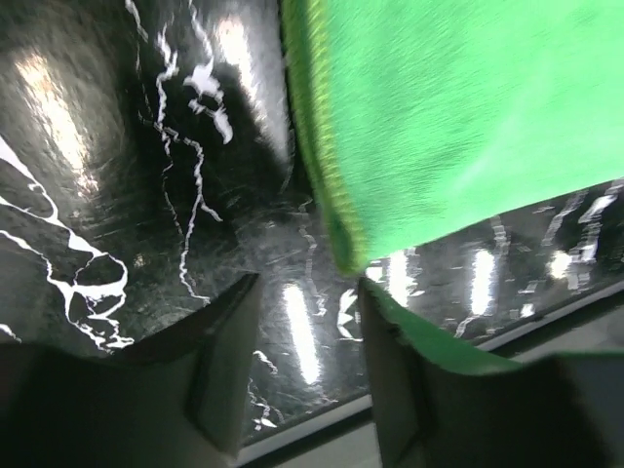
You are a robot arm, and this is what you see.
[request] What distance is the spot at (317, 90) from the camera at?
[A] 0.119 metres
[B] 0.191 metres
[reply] [A] 0.119 metres
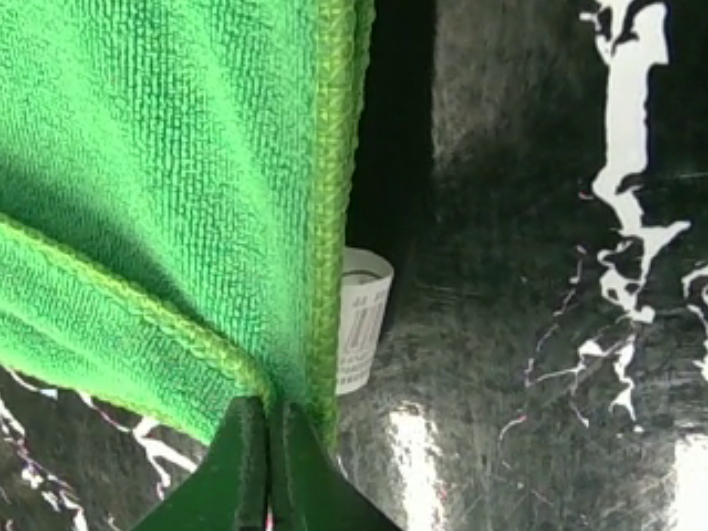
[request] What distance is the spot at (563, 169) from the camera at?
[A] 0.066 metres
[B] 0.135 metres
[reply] [B] 0.135 metres
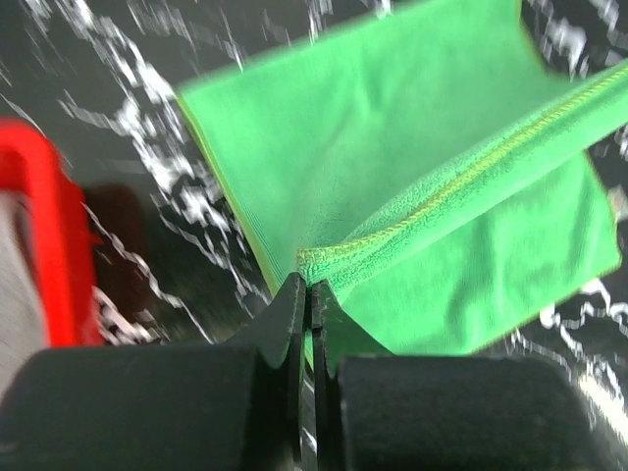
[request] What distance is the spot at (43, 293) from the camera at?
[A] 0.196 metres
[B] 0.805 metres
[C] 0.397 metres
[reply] [A] 0.196 metres
